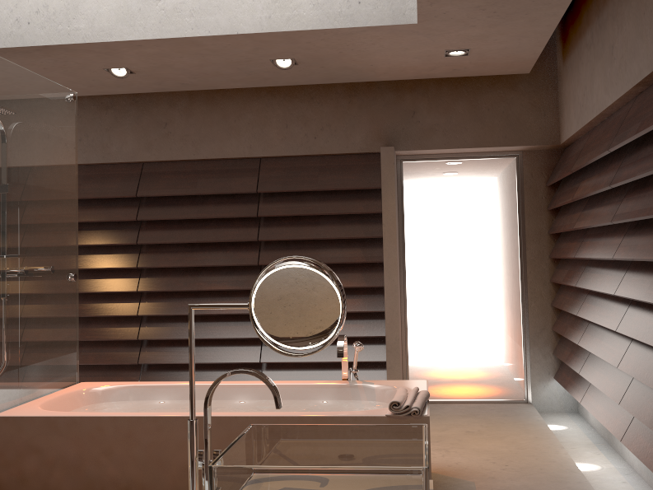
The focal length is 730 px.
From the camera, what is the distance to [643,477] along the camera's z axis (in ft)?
13.2

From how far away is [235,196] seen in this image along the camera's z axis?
584 centimetres

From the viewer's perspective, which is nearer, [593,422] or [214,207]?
[593,422]

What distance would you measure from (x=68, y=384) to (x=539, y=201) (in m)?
3.70

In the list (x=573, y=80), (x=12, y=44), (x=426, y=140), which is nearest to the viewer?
(x=12, y=44)

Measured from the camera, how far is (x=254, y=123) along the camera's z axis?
19.1ft

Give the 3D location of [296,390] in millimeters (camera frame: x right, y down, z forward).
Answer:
(-166, 797, 4040)

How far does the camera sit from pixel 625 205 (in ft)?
12.1

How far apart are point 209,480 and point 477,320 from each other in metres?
4.69

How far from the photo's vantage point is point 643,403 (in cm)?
348

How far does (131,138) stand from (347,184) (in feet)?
5.98

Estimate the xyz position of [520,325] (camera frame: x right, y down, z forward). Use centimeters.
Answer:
(154, 64, 580)

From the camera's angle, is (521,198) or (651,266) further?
(521,198)

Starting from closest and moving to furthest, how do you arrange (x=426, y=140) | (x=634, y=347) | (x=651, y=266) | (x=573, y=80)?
(x=651, y=266), (x=634, y=347), (x=573, y=80), (x=426, y=140)

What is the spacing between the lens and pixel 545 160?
18.9 feet

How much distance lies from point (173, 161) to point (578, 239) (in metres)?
3.21

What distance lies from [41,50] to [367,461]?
3768mm

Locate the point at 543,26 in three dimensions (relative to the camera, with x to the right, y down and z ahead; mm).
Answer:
(1267, -1272, 4186)

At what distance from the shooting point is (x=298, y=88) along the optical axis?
577 cm

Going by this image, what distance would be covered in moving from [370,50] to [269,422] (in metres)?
2.50

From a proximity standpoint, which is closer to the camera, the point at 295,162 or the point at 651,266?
the point at 651,266

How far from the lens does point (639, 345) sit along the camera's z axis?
364 cm

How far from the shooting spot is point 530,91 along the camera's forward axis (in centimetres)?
553
